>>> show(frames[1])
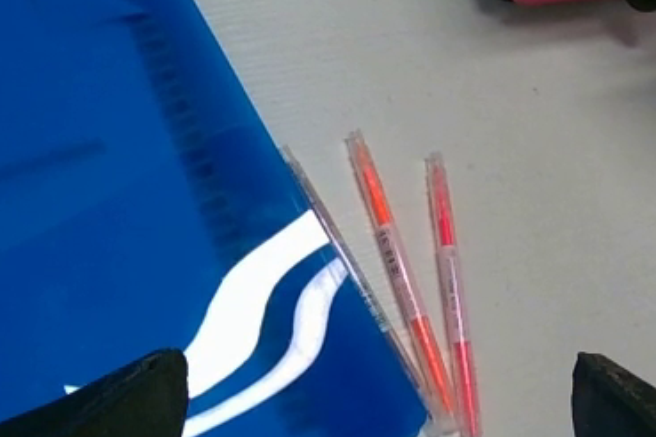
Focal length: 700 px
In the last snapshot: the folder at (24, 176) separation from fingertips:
206 mm
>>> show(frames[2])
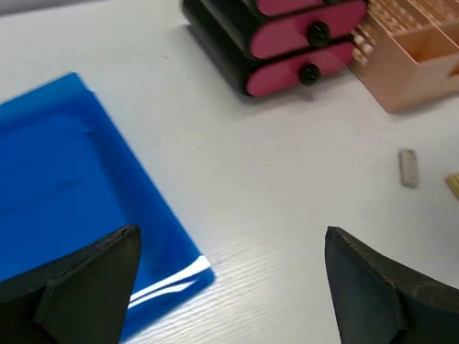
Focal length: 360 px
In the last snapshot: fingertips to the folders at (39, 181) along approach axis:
175 mm
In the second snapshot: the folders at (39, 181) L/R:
left
